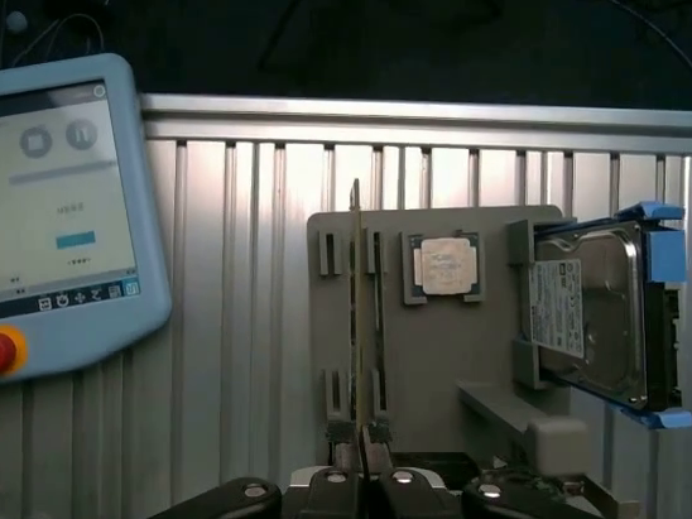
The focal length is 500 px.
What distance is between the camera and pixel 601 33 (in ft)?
4.307

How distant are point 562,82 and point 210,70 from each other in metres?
0.887

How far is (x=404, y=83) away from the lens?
125.2 cm

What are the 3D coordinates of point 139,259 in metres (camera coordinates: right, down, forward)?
(-0.151, 0.000, 0.358)

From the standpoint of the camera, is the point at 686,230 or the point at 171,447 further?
the point at 686,230

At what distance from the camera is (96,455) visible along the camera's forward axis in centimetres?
38.5

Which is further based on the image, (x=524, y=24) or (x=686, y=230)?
(x=524, y=24)

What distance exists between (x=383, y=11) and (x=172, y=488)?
1.210 m

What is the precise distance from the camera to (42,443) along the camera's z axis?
38.2 centimetres

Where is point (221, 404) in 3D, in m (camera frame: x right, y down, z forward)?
(-0.100, 0.117, 0.392)

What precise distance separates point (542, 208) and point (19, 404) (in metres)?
0.451

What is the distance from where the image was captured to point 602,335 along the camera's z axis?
289 mm

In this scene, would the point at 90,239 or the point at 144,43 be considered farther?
the point at 144,43

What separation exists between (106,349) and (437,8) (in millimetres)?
1225

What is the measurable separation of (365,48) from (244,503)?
4.241ft

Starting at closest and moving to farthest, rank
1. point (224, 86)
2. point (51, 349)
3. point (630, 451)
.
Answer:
point (51, 349) < point (630, 451) < point (224, 86)

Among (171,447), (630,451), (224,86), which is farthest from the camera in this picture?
(224,86)

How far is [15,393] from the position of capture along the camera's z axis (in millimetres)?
381

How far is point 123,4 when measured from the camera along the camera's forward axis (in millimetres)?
1234

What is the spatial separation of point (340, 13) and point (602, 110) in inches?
38.86

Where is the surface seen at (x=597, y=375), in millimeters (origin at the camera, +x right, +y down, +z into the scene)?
(148, 69, 295)

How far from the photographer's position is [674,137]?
1.414 feet

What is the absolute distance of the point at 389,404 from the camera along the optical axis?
1.243ft
